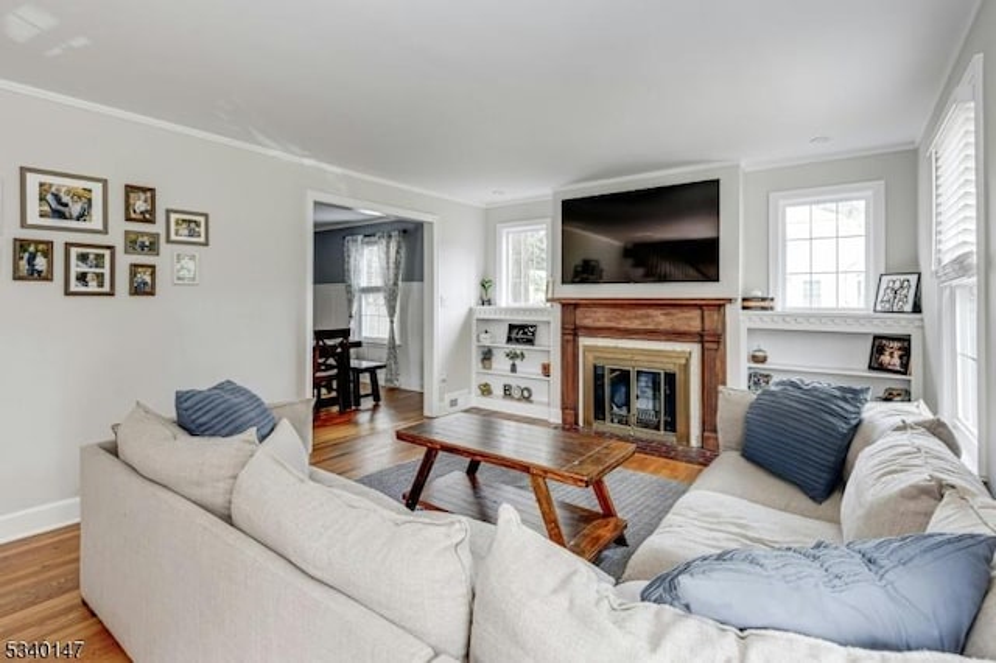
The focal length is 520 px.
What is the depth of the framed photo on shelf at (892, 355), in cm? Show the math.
Opposite edges: (869, 354), (911, 354)
Real span: about 31.4 cm
Span in pixels = 911 - 869 = 42 px
Depth = focal length * real span / span in pixels = 520 * 31.4 / 42 = 388.8 cm
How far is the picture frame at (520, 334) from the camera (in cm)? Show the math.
Opposite edges: (506, 334), (537, 334)
Real span: about 34.4 cm
Span in pixels = 537 - 506 = 31 px
Depth = focal length * real span / span in pixels = 520 * 34.4 / 31 = 577.0 cm
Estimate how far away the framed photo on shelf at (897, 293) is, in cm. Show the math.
Opposite edges: (876, 293), (920, 293)
Real span: about 32.2 cm
Span in pixels = 920 - 876 = 44 px
Depth = focal length * real span / span in pixels = 520 * 32.2 / 44 = 380.5 cm
